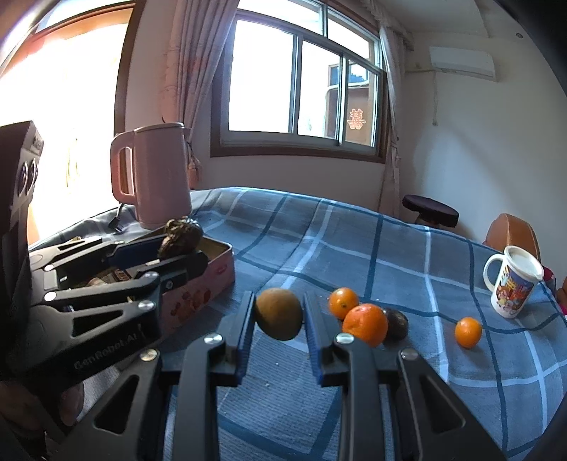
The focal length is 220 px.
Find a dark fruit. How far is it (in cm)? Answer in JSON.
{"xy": [396, 322], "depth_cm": 19.0}
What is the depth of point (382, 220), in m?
0.385
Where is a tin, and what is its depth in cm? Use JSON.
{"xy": [198, 287], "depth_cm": 22.4}
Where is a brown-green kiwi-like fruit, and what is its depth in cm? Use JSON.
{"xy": [278, 314], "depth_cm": 10.2}
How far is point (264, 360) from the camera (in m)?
0.176
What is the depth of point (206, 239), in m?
0.299
